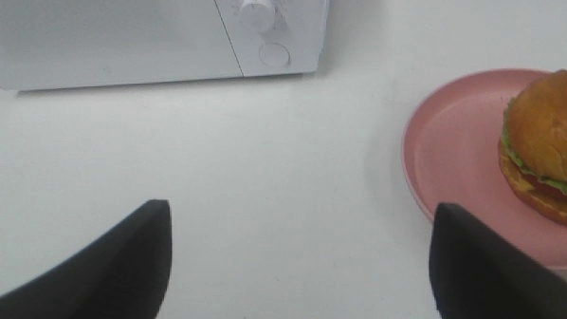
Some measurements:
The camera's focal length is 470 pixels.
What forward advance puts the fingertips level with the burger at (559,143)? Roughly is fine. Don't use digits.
Twenty-one centimetres
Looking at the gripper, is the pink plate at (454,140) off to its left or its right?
Right
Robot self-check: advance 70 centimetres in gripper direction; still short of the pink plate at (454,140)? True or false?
False
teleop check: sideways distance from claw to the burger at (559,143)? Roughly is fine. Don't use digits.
Right nineteen centimetres
